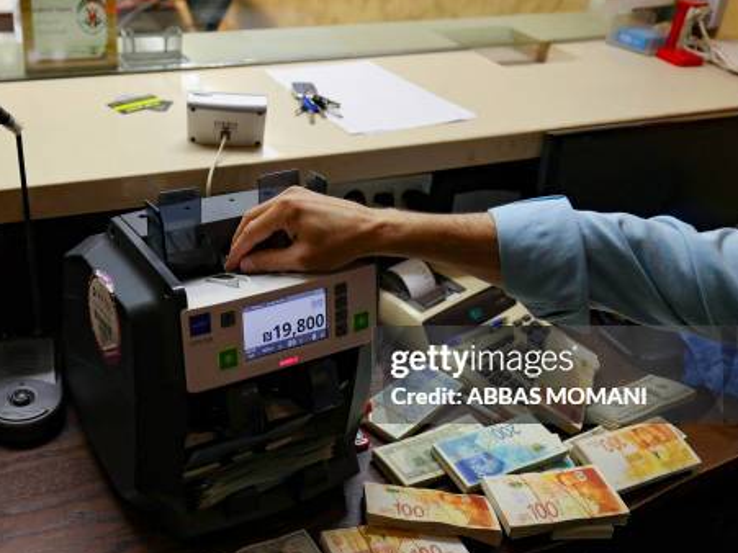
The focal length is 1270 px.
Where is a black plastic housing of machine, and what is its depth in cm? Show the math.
Position in the image: (157, 380)
Edge pixels: (79, 246), (305, 498)
Apparent size = sqrt((305 - 79)^2 + (498 - 246)^2) = 338 px
True size: about 34.8 cm
Depth = focal length * true size / apparent size = 1270 * 34.8 / 338 = 130.8 cm
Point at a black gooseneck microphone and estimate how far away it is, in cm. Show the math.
Position in the image: (22, 357)
Edge pixels: (2, 108), (25, 442)
Apparent size = sqrt((25 - 2)^2 + (442 - 108)^2) = 335 px
True size: about 38.5 cm
Depth = focal length * true size / apparent size = 1270 * 38.5 / 335 = 146.0 cm
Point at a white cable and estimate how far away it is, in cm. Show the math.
Position in the image: (215, 164)
Edge pixels: (205, 195), (226, 131)
Apparent size = sqrt((226 - 205)^2 + (195 - 131)^2) = 67 px
True size: about 8.0 cm
Depth = focal length * true size / apparent size = 1270 * 8.0 / 67 = 151.6 cm
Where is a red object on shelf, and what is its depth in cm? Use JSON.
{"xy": [681, 35], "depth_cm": 205.8}
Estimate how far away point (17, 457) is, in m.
1.425
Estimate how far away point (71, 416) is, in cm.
148.5
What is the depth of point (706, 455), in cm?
148.8
